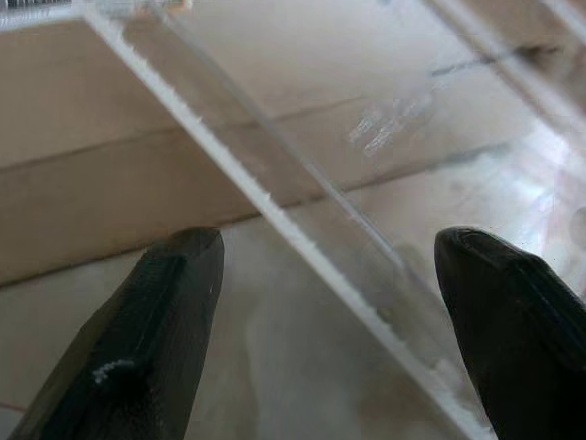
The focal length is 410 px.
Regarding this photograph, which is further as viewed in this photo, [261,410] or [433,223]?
[433,223]

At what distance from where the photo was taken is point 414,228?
0.138 meters

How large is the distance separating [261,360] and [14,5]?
0.153 m

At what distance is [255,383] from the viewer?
0.393 feet

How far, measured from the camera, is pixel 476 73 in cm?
16.2

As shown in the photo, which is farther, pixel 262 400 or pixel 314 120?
pixel 314 120

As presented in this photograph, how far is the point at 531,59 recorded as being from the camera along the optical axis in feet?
0.563

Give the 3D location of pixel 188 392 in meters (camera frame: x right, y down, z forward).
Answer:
(-0.018, 0.030, 0.073)

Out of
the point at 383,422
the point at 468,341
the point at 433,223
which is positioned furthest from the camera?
the point at 433,223

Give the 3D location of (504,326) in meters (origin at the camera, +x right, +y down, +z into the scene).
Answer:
(0.037, 0.018, 0.070)

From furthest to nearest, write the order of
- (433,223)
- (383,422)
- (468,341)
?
1. (433,223)
2. (383,422)
3. (468,341)

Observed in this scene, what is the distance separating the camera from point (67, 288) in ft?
0.410

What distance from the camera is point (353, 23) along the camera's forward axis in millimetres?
160

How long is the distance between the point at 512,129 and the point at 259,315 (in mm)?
121

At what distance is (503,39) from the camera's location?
0.568ft

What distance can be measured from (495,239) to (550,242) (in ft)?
0.259

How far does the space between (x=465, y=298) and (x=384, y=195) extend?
0.203 feet

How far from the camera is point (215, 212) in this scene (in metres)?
0.128

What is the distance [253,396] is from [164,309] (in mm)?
68

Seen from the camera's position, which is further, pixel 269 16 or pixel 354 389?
pixel 269 16

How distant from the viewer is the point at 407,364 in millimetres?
116

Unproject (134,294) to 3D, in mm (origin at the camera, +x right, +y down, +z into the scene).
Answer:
(-25, 12, 65)

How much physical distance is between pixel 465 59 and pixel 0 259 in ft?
0.578
